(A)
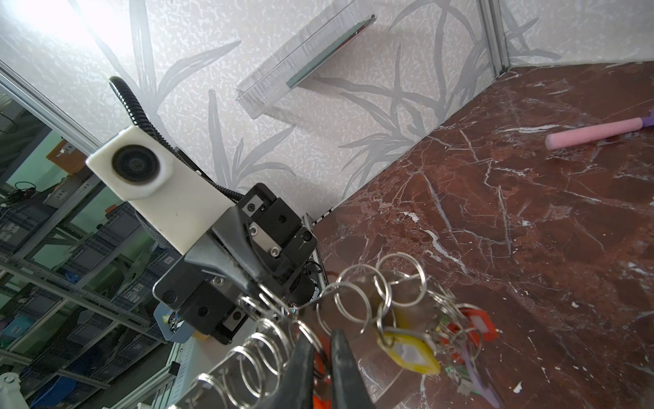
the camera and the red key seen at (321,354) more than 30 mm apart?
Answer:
Yes
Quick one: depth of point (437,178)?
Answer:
535 mm or so.
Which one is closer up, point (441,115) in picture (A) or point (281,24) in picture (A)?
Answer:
Going with point (281,24) in picture (A).
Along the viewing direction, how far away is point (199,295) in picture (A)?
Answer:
Approximately 156 mm.
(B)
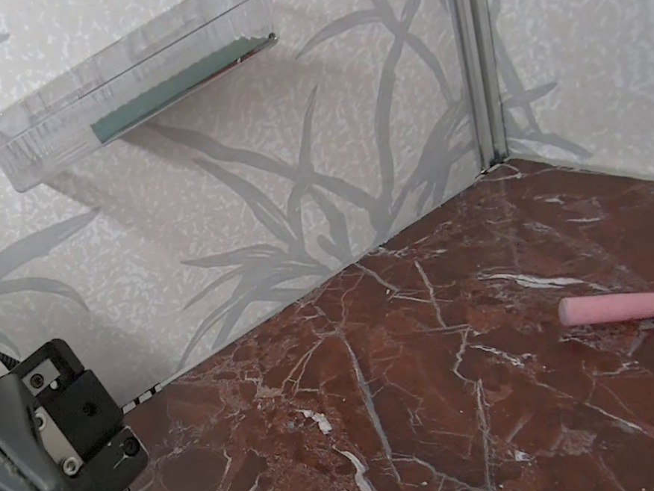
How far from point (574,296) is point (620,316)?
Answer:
Around 64 mm.
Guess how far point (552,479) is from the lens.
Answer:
Depth: 460 mm.
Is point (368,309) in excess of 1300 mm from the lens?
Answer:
No
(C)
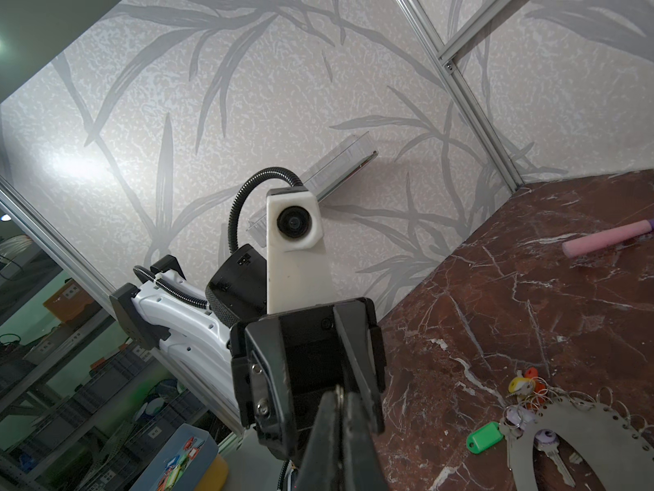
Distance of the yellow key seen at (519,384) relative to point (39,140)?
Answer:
I'd say 1052 mm.
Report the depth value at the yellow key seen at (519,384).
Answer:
I'd say 344 mm.
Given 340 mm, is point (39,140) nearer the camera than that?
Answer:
No
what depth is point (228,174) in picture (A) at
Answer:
Roughly 709 mm.
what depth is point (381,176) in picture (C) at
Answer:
It's 773 mm away.
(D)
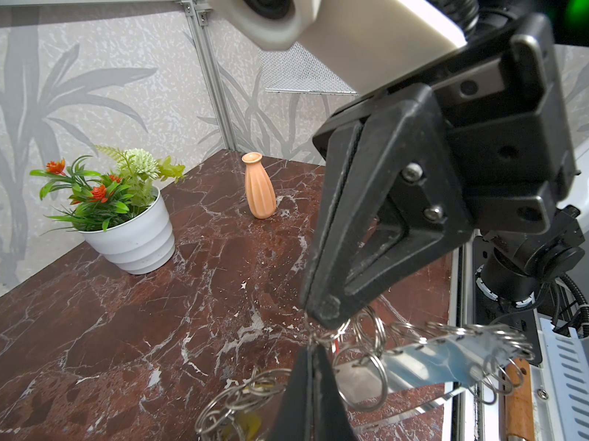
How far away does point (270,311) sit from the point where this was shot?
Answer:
It's about 382 mm away.
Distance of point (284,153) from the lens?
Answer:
815 mm from the camera.
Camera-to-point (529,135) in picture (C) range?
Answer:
Maybe 670 mm.
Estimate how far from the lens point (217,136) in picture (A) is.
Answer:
Close to 655 mm.
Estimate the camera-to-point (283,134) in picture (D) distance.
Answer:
About 776 mm from the camera.
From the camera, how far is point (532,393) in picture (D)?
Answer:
257 mm or so.
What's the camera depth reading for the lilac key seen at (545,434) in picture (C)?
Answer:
Somewhere near 290 mm.
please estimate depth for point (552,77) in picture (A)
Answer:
Depth: 525 mm.
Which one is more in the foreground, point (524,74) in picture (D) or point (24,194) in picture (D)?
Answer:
The closer one is point (524,74) in picture (D).
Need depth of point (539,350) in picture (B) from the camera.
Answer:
579 mm, roughly.
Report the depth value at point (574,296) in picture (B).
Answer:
That's 626 mm.
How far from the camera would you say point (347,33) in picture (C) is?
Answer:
Looks like 716 mm.
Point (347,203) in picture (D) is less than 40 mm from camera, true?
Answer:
No
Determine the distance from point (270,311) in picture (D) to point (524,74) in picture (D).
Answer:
~371 mm
